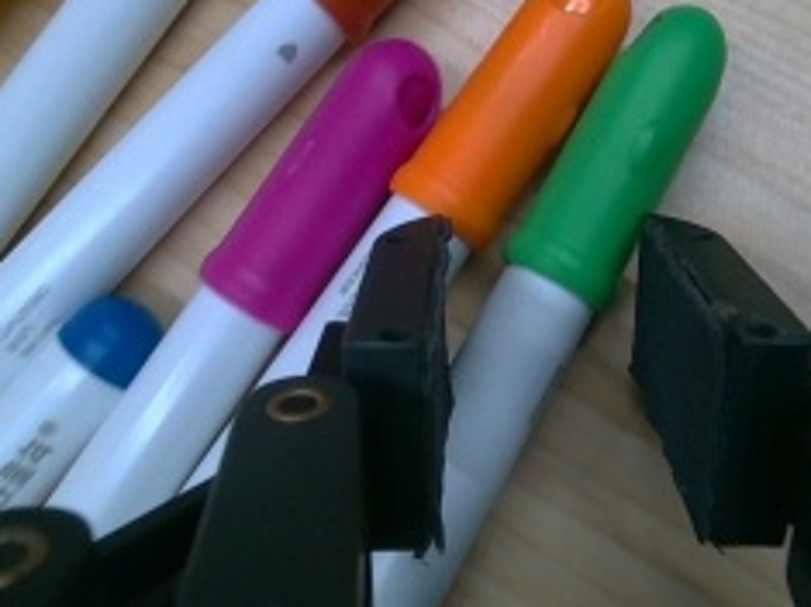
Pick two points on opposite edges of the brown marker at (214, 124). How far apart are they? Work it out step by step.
Real span ~ 1.4 cm
Endpoints: (177, 88), (241, 151)
Span in the image = sqrt((241 - 177)**2 + (151 - 88)**2) = 90 px
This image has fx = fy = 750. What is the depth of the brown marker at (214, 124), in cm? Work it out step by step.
Distance = focal length * real span / span in the image = 750 * 1.4 / 90 = 11.7 cm
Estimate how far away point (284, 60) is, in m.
0.117
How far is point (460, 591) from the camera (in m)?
0.107
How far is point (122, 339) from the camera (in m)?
0.109
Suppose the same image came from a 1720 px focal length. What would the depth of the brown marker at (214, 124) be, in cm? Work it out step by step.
Distance = focal length * real span / span in the image = 1720 * 1.4 / 90 = 26.8 cm
